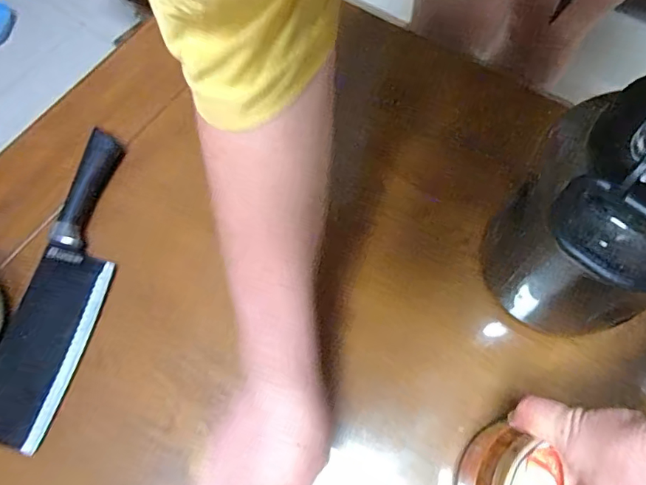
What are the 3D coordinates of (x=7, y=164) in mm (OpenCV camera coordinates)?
(-328, -82, 502)

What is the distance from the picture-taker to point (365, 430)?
389 mm

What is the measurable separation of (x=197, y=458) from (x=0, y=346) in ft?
0.666

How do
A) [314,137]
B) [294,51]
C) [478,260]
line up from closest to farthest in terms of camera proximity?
[294,51], [314,137], [478,260]

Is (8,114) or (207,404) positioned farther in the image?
(8,114)

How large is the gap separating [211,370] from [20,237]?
0.238 meters

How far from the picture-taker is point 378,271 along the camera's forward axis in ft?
1.413

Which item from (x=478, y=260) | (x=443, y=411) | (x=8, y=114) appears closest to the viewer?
(x=443, y=411)

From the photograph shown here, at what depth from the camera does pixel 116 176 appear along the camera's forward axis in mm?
498

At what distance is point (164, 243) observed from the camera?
463 mm

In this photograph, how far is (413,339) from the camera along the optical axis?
1.364ft

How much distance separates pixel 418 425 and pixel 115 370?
261 mm

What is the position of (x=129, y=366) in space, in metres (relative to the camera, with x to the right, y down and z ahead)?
(-0.168, 0.108, 0.423)

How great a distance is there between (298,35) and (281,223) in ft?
0.335

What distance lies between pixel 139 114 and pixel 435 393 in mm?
412

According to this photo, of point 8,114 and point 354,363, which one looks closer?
point 354,363

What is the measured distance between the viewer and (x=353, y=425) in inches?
15.36

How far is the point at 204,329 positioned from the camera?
1.414 feet

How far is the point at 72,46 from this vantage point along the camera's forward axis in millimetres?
1382

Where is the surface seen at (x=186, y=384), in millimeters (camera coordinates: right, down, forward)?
(-116, 121, 416)

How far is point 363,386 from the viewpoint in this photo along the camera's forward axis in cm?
40.1

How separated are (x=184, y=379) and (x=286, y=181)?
229mm

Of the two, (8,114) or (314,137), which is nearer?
(314,137)
